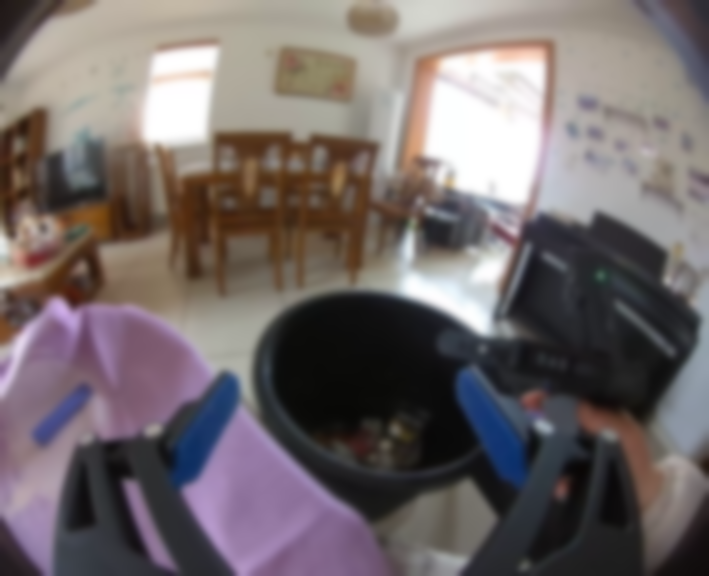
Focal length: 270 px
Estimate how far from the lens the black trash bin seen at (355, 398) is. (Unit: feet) about 1.5 feet
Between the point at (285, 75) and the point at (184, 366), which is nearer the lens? the point at (184, 366)
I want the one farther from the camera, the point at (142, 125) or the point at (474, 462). the point at (142, 125)
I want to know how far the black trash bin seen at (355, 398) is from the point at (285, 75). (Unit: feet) about 12.0 feet
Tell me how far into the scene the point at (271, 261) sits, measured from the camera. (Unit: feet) about 7.2 feet
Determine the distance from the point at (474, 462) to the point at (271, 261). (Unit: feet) about 7.2 feet
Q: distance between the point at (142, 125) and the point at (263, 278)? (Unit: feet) about 8.4 feet
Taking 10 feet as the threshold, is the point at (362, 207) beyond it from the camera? no
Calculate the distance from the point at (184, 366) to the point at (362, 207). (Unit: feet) about 5.7 feet
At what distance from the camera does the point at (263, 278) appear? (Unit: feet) about 6.4 feet
